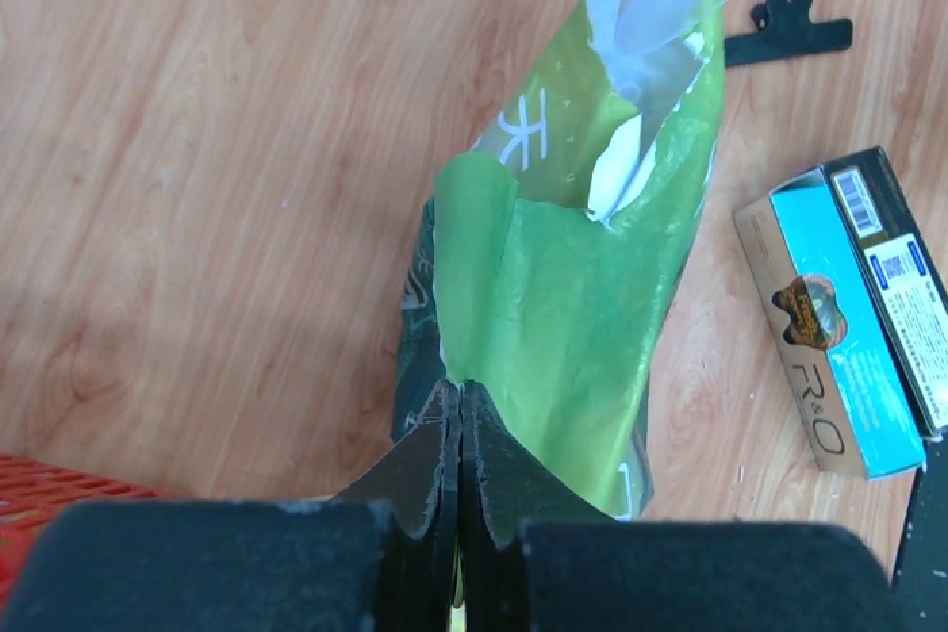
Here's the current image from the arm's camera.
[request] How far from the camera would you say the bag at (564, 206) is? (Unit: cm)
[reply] It's 19.0 cm away.
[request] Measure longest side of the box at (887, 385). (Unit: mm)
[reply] Looks like 192 mm.
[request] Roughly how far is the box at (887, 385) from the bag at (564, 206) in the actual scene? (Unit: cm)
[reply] It comes to 29.1 cm.
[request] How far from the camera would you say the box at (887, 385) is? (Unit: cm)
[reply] About 35.6 cm.
